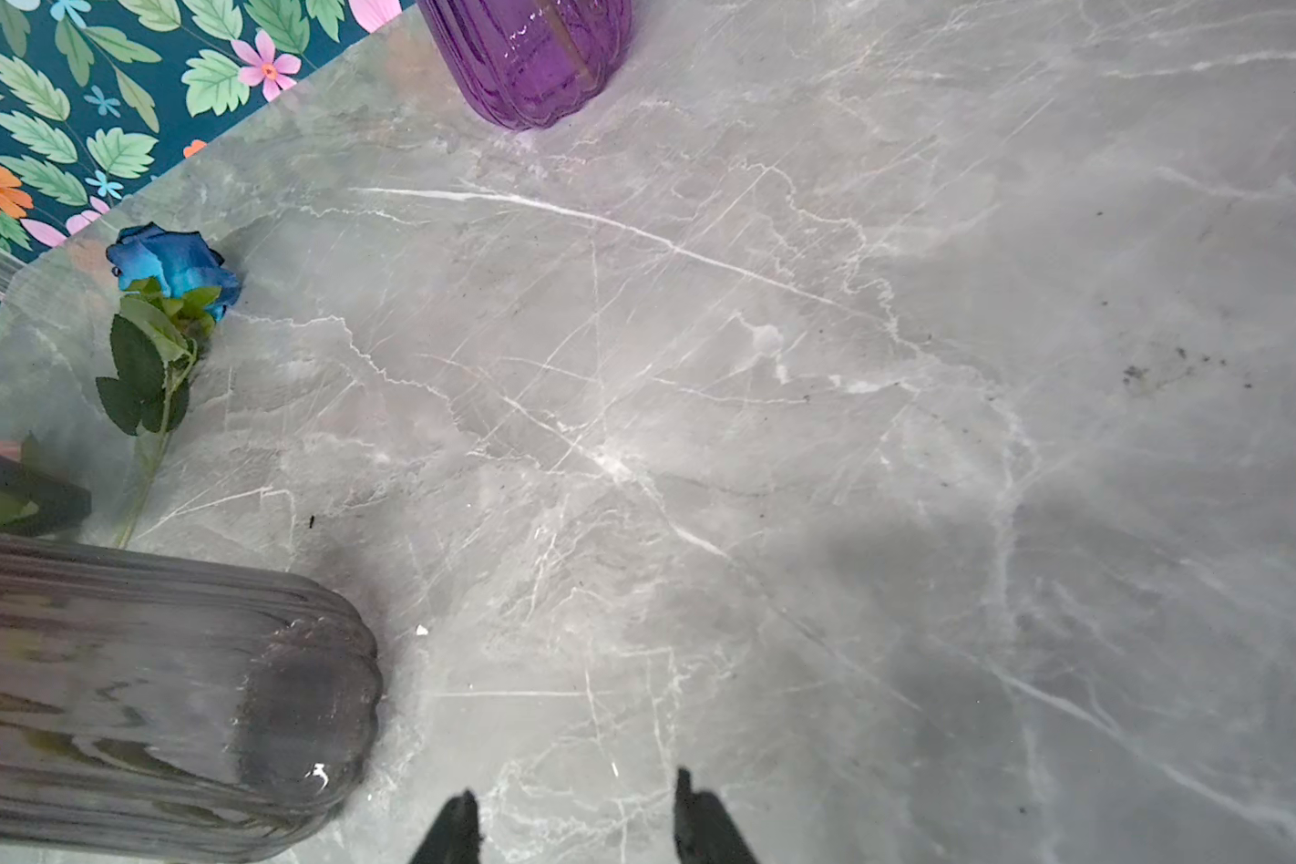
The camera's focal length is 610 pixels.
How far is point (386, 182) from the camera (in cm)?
40.6
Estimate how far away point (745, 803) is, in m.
0.180
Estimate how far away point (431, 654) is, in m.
0.251
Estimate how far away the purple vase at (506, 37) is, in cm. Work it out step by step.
True span ≈ 10.2 cm
Endpoints: (435, 37), (629, 37)
Span in the image = 629 − 435 = 194 px
Depth = focal length × true span ÷ span in the image = 610 × 10.2 ÷ 194 = 32.1 cm
